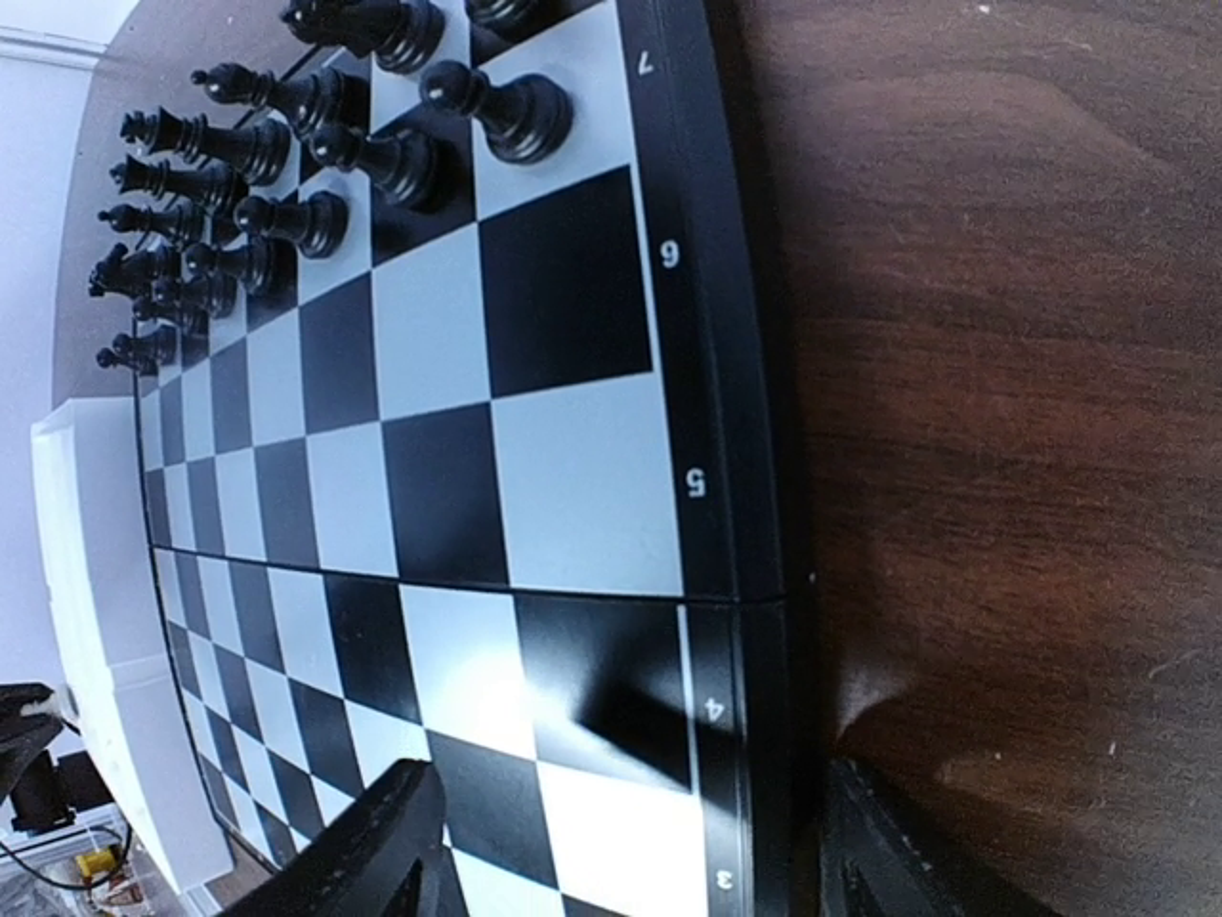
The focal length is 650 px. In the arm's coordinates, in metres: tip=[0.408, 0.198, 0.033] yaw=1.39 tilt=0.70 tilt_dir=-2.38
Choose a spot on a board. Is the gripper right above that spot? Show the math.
Board: pixel (447, 472)
Where the gripper would land: (646, 790)
Gap right in the picture ≈ -0.040 m
Gap up in the picture ≈ 0.051 m
Picture right, in the arm's axes = (cos(yaw), sin(yaw)) = (cos(1.39), sin(1.39)) = (0.180, 0.984)
Picture up, in the arm's axes = (-sin(yaw), cos(yaw)) = (-0.984, 0.180)
Move = gap right × picture right + gap up × picture up = -0.040 × (0.180, 0.984) + 0.051 × (-0.984, 0.180) = (-0.057, -0.030) m
Target = tip + move = (0.408, 0.198) + (-0.057, -0.030) = (0.351, 0.168) m
Length of the move = √((-0.057)² + (-0.030)²) = 0.064 m
Lined up (within 0.02 m)? 0.064 ≥ 0.02, so no
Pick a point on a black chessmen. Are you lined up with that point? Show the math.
Black chessmen: pixel (524, 115)
Where the gripper would land: (646, 790)
Gap right in the picture ≈ -0.013 m
Gap up in the picture ≈ 0.107 m
Picture right, in the arm's axes = (cos(yaw), sin(yaw)) = (cos(1.39), sin(1.39)) = (0.180, 0.984)
Picture up, in the arm's axes = (-sin(yaw), cos(yaw)) = (-0.984, 0.180)
Move = gap right × picture right + gap up × picture up = -0.013 × (0.180, 0.984) + 0.107 × (-0.984, 0.180) = (-0.108, 0.006) m
Target = tip + move = (0.408, 0.198) + (-0.108, 0.006) = (0.300, 0.204) m
Length of the move = √((-0.108)² + 0.006²) = 0.108 m
Lined up (within 0.02 m)? 0.108 ≥ 0.02, so no
